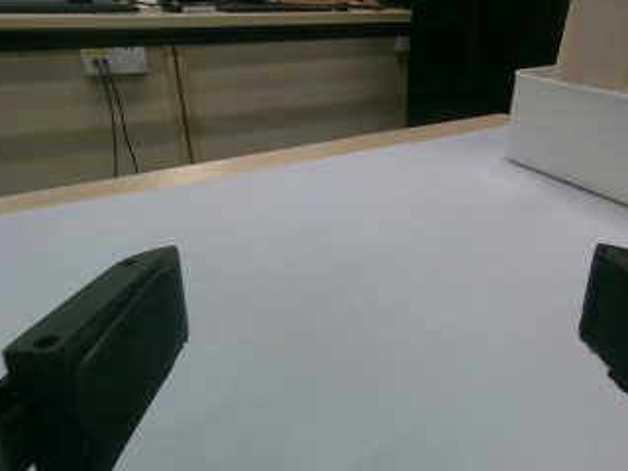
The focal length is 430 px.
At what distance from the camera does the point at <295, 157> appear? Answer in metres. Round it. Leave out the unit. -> 0.53
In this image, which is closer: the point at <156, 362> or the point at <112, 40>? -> point at <156, 362>
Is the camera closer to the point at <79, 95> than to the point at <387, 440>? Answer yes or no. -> no
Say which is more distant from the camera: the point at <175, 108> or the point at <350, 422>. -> point at <175, 108>
